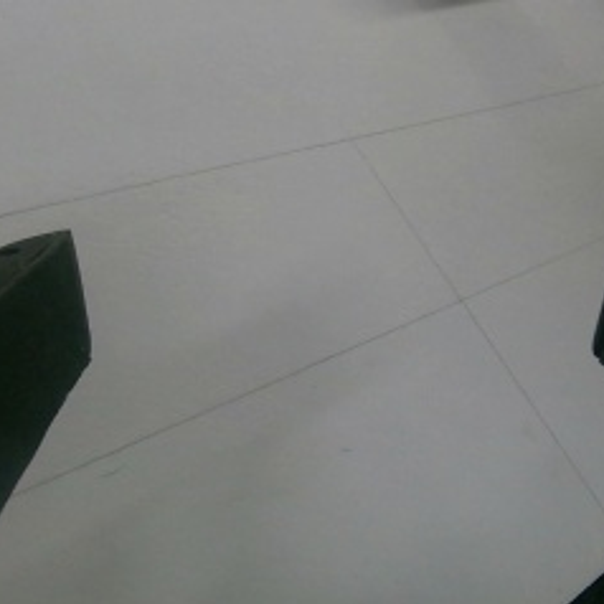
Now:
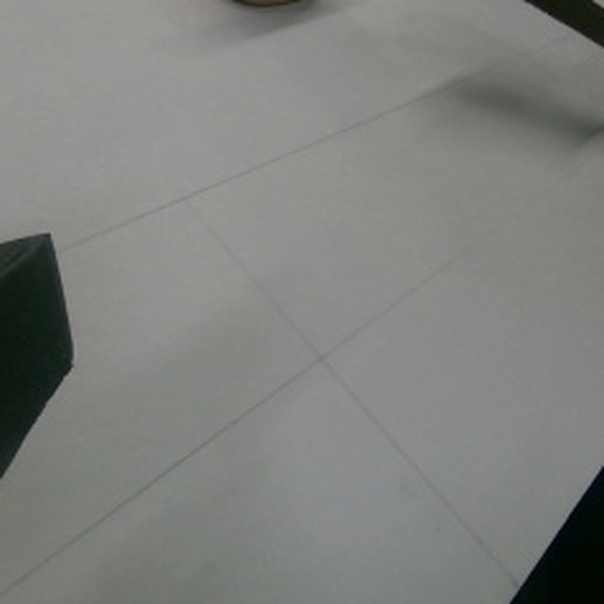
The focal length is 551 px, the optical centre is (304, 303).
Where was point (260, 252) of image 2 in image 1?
[412, 199]
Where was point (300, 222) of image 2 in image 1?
[452, 179]
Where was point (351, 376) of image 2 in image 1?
[486, 323]
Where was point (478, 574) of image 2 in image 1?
[589, 525]
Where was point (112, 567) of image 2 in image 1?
[263, 430]
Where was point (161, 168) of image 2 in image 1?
[331, 112]
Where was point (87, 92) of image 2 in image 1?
[274, 38]
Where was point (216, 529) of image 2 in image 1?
[353, 422]
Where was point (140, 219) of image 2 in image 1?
[310, 151]
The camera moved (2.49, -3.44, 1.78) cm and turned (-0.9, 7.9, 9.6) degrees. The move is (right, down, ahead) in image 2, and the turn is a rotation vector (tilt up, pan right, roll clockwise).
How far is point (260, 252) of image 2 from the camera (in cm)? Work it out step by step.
In image 1: (412, 199)
Lens distortion: small
Without the rotation = (412, 199) rotated by (0.9, -7.9, -9.6) degrees = (316, 182)
Parallax in y = 182 - 252 = -70 px
Pixels from centre = 182 - 303 = -121 px
Depth = (focal length * move down - pixels from centre * move ahead) / parallax = (551 * (-3.44) - (-121) * 1.78) / (-70) = (-1895.44 - (-215.38)) / (-70) = -1680.06 / (-70) = 24.0 cm
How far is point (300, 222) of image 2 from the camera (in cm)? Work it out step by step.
In image 1: (452, 179)
Lens distortion: small
Without the rotation = (452, 179) rotated by (0.9, -7.9, -9.6) degrees = (351, 157)
Parallax in y = 157 - 222 = -65 px
Pixels from centre = 157 - 303 = -146 px
Depth = (focal length * move down - pixels from centre * move ahead) / parallax = (551 * (-3.44) - (-146) * 1.78) / (-65) = (-1895.44 - (-259.88)) / (-65) = -1635.56 / (-65) = 25.2 cm
